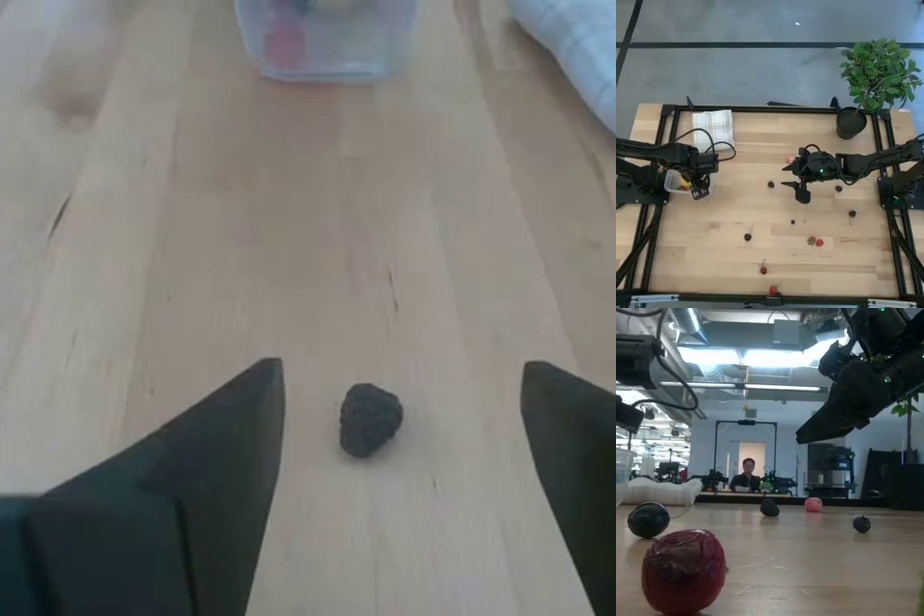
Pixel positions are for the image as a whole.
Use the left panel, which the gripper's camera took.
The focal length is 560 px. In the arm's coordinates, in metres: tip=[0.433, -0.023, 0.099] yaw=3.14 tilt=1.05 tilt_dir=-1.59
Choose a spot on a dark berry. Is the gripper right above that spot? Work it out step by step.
Dark berry: pixel (371, 420)
Where the gripper would land: (371, 559)
Offset right in the image ~ 0.000 m
Offset up in the image ~ 0.045 m
Image right, in the arm's axes = (cos(yaw), sin(yaw)) = (cos(3.14), sin(3.14)) = (-1.000, 0.002)
Image up, in the arm's axes = (-sin(yaw), cos(yaw)) = (-0.002, -1.000)
Move = offset right * image right + offset up * image up = 0.000 * (-1.000, 0.002) + 0.045 * (-0.002, -1.000) = (0.000, -0.045) m
Goal = tip + move = (0.433, -0.023) + (0.000, -0.045) = (0.433, -0.068) m
Length of the move = sqrt(0.000**2 + (-0.045)**2) = 0.045 m
Lined up (within 0.02 m)? 0.045 >= 0.02, so no
